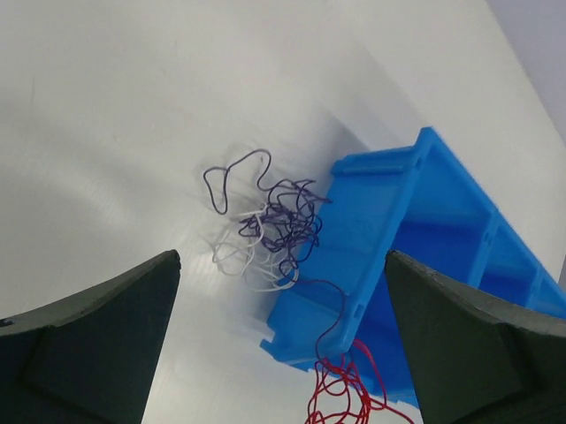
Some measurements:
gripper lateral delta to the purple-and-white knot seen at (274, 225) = Left 0.9 cm.
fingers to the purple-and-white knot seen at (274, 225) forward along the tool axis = 13.2 cm.
